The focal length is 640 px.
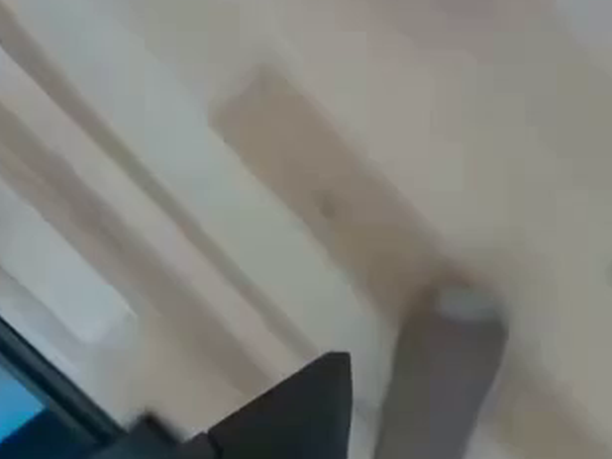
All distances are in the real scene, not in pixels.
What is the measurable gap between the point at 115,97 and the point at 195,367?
0.125 meters

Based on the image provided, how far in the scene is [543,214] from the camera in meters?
0.254

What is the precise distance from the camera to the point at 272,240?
0.941ft

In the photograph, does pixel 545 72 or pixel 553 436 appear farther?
pixel 553 436

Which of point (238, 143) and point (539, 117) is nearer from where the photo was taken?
point (539, 117)

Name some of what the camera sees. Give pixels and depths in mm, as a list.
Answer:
- brown bar (438, 398): 258 mm

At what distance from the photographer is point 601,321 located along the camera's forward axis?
0.855ft

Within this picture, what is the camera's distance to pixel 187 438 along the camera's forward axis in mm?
330

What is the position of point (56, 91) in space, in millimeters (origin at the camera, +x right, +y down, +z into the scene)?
(-99, -56, 290)

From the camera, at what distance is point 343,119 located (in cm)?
26.4

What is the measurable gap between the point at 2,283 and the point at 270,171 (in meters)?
0.141

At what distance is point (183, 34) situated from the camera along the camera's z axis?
0.270 m

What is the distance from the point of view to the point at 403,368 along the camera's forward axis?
10.72 inches

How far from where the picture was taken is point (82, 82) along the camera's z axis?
286 mm

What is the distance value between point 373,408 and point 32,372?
0.166 metres

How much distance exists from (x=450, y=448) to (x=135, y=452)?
15.8 cm

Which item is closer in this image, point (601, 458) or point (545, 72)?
point (545, 72)

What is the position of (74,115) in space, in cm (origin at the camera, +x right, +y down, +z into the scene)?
(-9.3, -4.6, 29.1)
